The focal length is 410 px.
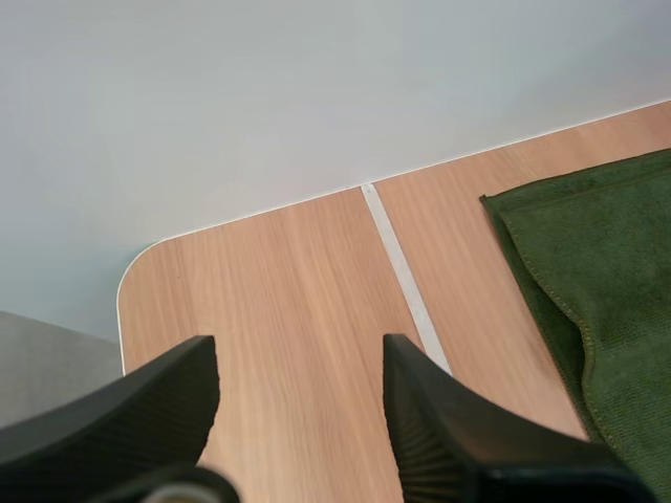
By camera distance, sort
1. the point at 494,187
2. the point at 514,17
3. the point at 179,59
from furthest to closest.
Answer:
the point at 494,187 > the point at 514,17 > the point at 179,59

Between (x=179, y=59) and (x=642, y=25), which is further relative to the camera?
(x=642, y=25)

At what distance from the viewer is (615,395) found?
10.94 inches

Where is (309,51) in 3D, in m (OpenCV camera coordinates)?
(-0.017, -0.101, 0.208)

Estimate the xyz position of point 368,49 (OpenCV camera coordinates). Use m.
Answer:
(0.014, -0.107, 0.218)

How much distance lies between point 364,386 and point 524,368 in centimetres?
11.5

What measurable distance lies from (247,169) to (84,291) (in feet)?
0.698

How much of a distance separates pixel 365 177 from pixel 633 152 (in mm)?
240

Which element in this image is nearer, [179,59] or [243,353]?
[179,59]

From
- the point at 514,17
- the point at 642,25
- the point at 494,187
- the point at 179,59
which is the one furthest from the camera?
the point at 494,187

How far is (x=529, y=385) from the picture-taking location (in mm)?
284

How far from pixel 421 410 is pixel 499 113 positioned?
294 mm

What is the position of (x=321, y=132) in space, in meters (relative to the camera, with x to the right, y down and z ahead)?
(-0.014, -0.077, 0.270)

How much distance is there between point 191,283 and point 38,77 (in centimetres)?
17.7

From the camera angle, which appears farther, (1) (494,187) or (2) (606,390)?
(1) (494,187)

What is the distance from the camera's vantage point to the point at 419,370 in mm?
90

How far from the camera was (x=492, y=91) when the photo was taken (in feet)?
0.938

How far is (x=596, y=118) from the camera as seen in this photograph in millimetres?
370

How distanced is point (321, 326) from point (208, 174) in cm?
13.5

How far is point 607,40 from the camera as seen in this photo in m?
0.273

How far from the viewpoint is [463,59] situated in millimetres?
248

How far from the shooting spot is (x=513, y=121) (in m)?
0.330

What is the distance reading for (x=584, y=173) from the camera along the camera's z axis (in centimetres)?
34.8
